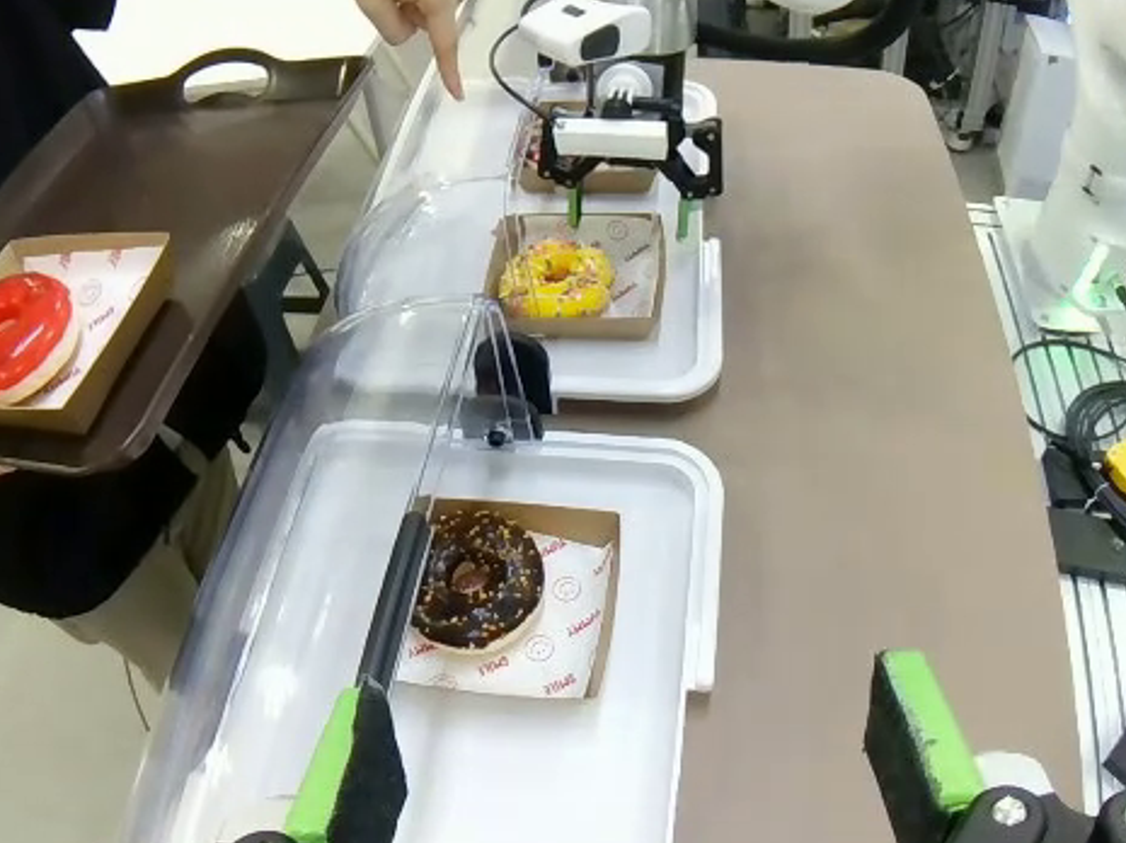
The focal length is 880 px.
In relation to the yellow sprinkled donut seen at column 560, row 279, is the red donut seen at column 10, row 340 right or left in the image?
Left
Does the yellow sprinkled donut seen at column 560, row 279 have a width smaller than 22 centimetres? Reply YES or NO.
YES
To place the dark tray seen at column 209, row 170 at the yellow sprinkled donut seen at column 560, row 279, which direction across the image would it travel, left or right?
Right
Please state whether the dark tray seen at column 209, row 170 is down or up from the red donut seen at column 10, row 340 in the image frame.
Up
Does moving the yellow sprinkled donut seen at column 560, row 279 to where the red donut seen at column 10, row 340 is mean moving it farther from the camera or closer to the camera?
Closer
